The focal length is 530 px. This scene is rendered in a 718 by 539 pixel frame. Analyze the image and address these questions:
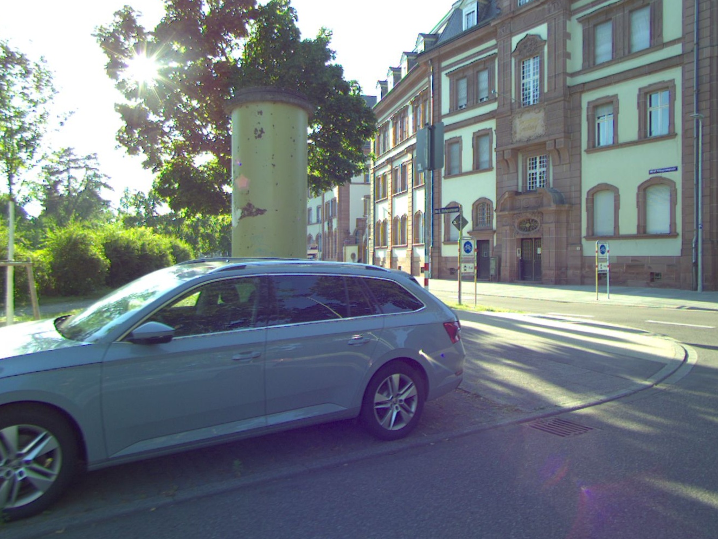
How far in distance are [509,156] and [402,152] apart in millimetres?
14334

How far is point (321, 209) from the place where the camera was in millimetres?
78542

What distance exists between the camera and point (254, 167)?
29.8 ft

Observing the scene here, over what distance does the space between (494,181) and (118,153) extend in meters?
22.4

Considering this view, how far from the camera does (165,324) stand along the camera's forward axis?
3503mm

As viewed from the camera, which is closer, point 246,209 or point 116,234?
point 246,209

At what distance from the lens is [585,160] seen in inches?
1103

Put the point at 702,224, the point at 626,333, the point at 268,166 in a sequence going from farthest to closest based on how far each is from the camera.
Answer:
the point at 702,224 > the point at 626,333 > the point at 268,166

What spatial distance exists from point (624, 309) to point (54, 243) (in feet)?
58.7

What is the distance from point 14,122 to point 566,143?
26447 mm

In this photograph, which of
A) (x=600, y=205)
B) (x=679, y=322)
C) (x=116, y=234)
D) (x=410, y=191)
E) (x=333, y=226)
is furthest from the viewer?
(x=333, y=226)

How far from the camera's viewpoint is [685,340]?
10.0 metres

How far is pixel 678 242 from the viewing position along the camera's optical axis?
24209 millimetres

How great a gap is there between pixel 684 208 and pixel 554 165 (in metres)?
7.01

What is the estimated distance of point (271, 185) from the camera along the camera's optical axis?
9065 millimetres

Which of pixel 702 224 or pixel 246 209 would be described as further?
pixel 702 224

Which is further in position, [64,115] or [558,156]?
[558,156]

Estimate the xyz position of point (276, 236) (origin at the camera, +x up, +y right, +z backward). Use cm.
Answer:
(55, -144, -915)

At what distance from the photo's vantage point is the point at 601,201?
90.7ft

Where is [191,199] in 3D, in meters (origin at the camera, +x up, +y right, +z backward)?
(2.07, -5.18, -16.17)

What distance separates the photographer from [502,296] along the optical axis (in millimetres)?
20529

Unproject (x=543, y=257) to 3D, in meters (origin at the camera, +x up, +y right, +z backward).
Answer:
(0.68, 9.94, -29.34)

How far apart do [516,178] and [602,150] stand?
539 centimetres
